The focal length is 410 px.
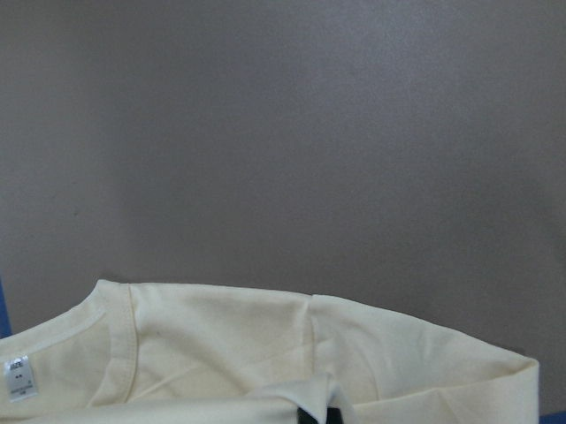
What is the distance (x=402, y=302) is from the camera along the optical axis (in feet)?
0.708

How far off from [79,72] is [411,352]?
0.273m

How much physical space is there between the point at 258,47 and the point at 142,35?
0.269ft

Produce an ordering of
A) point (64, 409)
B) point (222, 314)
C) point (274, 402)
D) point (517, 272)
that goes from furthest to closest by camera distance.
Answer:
point (64, 409) > point (222, 314) > point (517, 272) > point (274, 402)

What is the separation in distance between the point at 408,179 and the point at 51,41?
0.858ft

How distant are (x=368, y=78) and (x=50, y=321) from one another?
25.1 centimetres

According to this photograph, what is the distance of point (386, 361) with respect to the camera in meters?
0.205

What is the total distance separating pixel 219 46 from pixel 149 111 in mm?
61

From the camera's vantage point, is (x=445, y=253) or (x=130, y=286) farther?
(x=130, y=286)

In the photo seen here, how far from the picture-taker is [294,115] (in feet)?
0.791

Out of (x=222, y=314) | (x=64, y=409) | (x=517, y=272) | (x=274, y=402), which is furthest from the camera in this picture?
(x=64, y=409)

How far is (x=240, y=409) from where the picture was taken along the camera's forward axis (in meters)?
0.180

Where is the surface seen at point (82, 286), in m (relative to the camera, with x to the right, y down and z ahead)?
(-0.130, 0.049, 0.264)

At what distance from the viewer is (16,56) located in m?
0.294

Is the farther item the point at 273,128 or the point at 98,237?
the point at 98,237

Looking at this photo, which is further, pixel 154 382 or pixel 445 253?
pixel 154 382

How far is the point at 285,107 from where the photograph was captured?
0.243 meters

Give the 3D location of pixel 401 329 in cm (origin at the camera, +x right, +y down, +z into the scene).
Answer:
(5.8, 6.0, 20.4)

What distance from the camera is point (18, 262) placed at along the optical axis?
0.278m

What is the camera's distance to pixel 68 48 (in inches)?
11.17

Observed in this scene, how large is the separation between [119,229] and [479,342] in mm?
218

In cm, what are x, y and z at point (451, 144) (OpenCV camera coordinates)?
(9.0, -3.6, 21.9)

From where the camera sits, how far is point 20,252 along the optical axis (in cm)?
27.8
